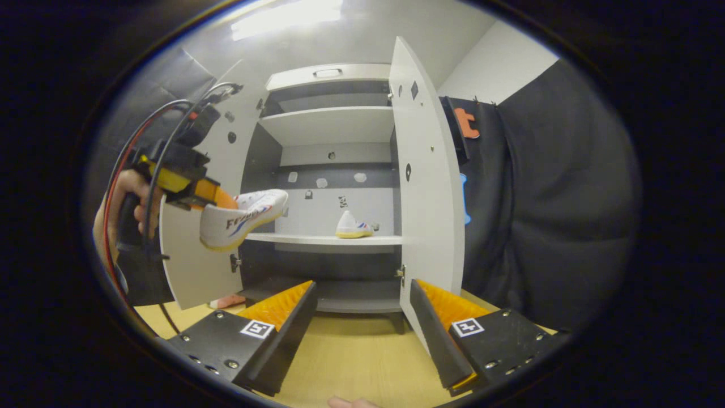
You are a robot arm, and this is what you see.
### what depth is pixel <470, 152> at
88.0cm

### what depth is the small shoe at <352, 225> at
43.8cm

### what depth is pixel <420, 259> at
27.3cm

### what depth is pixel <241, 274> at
41.2cm

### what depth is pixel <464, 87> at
132.9cm

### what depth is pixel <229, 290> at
33.4cm

